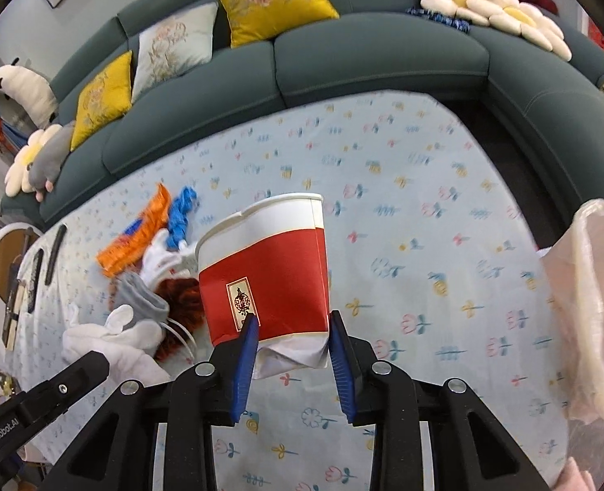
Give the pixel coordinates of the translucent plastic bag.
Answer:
(593, 302)

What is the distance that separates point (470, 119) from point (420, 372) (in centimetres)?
111.2

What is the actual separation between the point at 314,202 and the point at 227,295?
0.218ft

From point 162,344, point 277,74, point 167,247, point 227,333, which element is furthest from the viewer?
point 277,74

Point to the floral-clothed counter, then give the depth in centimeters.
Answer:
(437,212), 21.7 centimeters

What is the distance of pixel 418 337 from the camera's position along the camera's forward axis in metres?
0.173

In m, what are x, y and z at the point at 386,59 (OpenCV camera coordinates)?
(0.237, -0.518, 0.545)

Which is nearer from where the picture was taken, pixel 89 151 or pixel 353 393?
pixel 353 393

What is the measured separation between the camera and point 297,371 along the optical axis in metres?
0.184

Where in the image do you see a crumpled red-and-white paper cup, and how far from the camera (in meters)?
[267, 269], 0.123 meters

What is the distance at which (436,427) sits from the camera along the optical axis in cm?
5.9

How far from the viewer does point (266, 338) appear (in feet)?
0.384

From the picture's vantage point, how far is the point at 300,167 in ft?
0.930

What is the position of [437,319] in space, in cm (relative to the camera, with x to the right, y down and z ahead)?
(10.7, 5.7, 17.5)

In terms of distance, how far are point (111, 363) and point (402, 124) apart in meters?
0.377

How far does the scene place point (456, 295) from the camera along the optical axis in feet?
0.587

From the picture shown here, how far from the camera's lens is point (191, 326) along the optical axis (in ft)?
0.683

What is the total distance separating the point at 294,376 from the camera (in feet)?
0.598

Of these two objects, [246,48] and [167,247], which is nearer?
[167,247]

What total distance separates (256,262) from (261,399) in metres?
0.127
